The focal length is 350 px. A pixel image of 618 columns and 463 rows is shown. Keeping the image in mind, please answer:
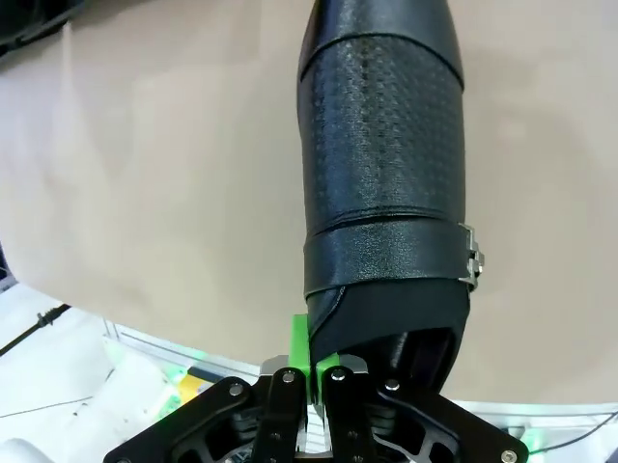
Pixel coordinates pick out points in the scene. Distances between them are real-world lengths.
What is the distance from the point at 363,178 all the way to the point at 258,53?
6.33 inches

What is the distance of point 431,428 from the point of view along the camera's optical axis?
8.3cm

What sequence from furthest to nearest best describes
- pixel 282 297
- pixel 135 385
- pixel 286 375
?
1. pixel 135 385
2. pixel 282 297
3. pixel 286 375

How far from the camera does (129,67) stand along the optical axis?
9.89 inches

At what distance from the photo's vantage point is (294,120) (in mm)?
230

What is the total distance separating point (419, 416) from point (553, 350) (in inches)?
9.00

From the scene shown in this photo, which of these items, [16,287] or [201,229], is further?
[16,287]

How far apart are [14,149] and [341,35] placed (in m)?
0.485

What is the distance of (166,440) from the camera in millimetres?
77

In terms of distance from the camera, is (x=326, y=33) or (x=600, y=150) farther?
(x=600, y=150)

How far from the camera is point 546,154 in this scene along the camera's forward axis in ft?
0.608

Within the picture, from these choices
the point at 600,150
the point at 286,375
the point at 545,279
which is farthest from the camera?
the point at 545,279

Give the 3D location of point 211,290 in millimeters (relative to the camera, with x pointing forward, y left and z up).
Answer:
(311, 89, -48)

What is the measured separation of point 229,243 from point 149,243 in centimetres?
9.4

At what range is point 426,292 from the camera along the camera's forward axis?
0.107 meters

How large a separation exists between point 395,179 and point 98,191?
32.1 centimetres

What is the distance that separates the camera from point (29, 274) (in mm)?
442

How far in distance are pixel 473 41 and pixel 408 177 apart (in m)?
0.138

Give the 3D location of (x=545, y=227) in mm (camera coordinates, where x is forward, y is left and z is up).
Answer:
(202, -162, 8)

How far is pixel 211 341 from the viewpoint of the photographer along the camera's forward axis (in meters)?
0.340

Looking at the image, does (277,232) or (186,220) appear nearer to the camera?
(277,232)

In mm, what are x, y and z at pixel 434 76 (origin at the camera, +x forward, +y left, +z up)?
(115, -46, 60)

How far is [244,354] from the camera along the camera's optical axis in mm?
332
